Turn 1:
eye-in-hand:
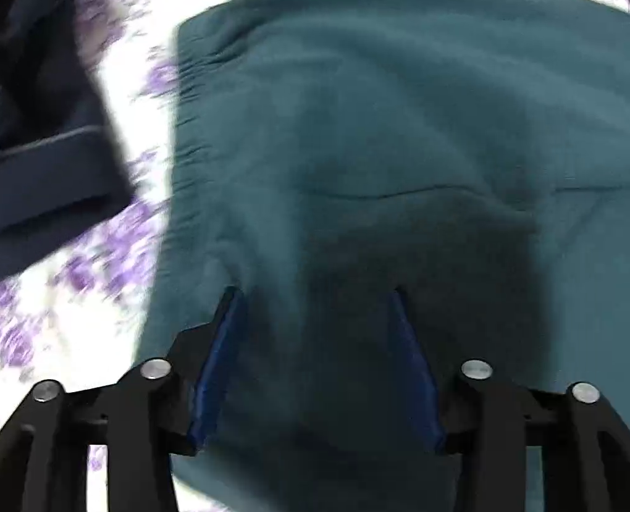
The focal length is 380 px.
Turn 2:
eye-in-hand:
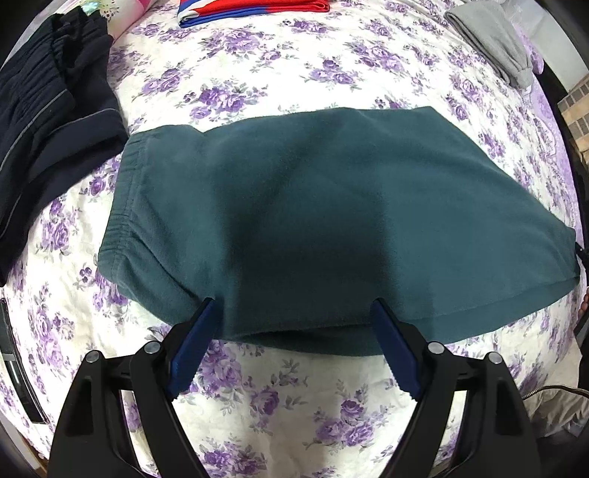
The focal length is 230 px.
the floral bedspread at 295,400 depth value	121 millimeters.
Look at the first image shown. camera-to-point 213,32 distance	159 millimeters.
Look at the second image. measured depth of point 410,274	128 millimeters.
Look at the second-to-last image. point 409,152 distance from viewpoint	147 millimeters.
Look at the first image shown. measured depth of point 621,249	131 millimeters.
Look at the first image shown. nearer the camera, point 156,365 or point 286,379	Point 156,365.
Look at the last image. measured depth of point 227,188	124 millimeters.
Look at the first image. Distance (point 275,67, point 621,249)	180 millimeters.
